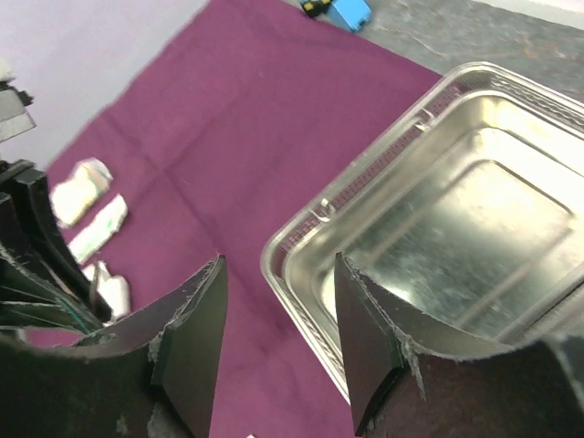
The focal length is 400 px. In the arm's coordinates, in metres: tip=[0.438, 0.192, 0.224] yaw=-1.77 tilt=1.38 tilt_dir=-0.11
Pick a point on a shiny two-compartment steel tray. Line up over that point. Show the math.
Shiny two-compartment steel tray: pixel (500, 193)
Where the gripper would land: (389, 348)
Offset right in the image ≈ 0.106 m
Offset up in the image ≈ 0.115 m
Image right, in the arm's axes = (cos(yaw), sin(yaw)) = (cos(-1.77), sin(-1.77)) = (-0.198, -0.980)
Image up, in the arm's axes = (-sin(yaw), cos(yaw)) = (0.980, -0.198)
Move = offset right * image right + offset up * image up = 0.106 * (-0.198, -0.980) + 0.115 * (0.980, -0.198) = (0.092, -0.127) m
Target = tip + move = (0.438, 0.192) + (0.092, -0.127) = (0.530, 0.065) m
Length of the move = sqrt(0.092^2 + (-0.127)^2) = 0.157 m
Lined up before moving (within 0.02 m)? 0.157 >= 0.02, so no
